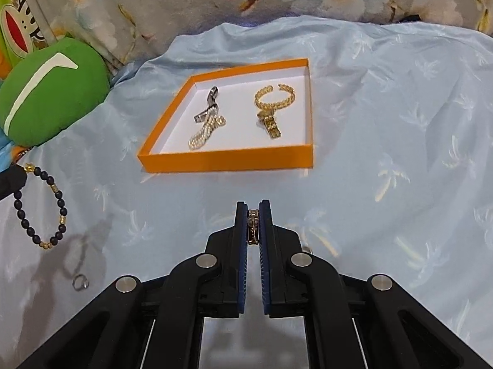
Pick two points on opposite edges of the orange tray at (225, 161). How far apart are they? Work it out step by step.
True span: about 21.3 cm
Opposite edges: (159, 119), (312, 113)
Span in pixels = sqrt((312 - 159)^2 + (119 - 113)^2) = 153 px
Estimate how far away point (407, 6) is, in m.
0.403
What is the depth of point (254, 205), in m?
0.241
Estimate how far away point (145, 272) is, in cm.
20.2
